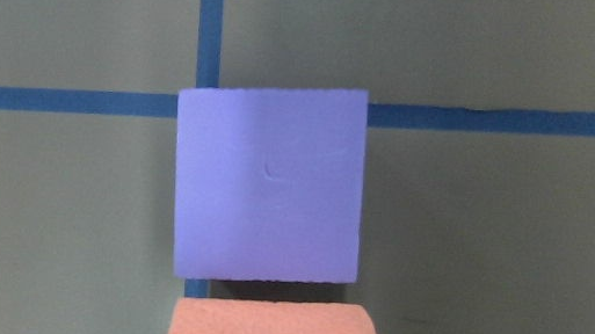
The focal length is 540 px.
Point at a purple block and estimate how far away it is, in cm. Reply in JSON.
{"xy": [268, 181], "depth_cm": 16.8}
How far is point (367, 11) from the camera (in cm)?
22.1
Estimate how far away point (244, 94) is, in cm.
16.6
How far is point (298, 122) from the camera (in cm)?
16.5
